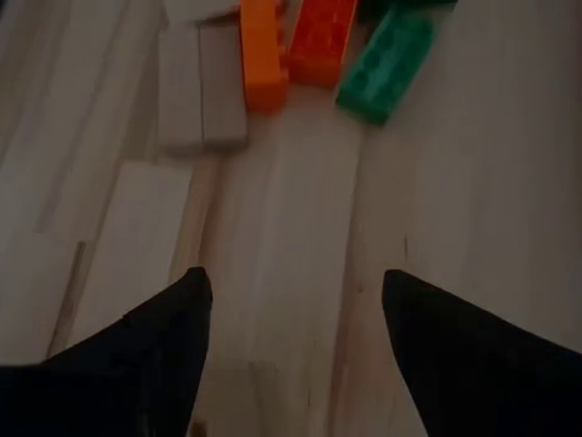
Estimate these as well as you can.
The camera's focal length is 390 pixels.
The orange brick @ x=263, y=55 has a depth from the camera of 21.2 cm.
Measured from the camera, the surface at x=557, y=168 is 23.6 cm away.
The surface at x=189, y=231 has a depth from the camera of 21.6 cm.
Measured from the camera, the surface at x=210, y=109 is 22.1 cm away.
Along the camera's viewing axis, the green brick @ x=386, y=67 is 22.6 cm out.
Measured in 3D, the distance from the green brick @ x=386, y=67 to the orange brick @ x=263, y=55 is 7.0 cm.
